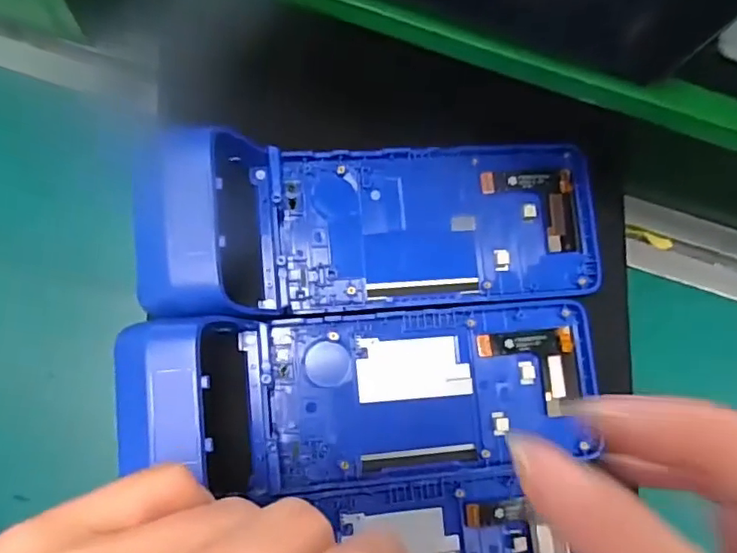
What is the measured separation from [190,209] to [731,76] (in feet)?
0.70

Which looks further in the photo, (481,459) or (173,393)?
(481,459)

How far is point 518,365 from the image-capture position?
29.4cm

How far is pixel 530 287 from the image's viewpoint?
30.1 cm

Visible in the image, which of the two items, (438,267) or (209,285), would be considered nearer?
(209,285)

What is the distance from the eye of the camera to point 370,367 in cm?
28.0

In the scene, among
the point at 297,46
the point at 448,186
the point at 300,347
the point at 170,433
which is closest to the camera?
the point at 170,433

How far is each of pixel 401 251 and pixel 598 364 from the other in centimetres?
11.9

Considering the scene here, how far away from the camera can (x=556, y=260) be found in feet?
1.00

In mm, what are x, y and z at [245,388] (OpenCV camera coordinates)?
(-60, 55, 275)

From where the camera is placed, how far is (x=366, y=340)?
28.2 centimetres

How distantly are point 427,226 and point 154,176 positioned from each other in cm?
13.5

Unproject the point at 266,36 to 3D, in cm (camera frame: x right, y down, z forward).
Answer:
(-5.8, -13.2, 33.3)

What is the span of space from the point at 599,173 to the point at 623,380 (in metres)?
0.11

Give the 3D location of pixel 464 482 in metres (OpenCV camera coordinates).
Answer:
(0.046, 0.101, 0.275)

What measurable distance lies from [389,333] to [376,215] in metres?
0.06

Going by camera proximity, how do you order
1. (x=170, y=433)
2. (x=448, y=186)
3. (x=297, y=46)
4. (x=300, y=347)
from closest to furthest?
(x=170, y=433)
(x=300, y=347)
(x=448, y=186)
(x=297, y=46)

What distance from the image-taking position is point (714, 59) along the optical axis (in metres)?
0.23

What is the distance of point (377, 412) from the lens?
278 millimetres

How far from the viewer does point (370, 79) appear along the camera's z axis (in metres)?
0.36

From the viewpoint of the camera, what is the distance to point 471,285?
29.8 centimetres

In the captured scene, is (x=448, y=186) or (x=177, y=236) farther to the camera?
(x=448, y=186)

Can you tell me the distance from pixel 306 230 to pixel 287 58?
0.381ft
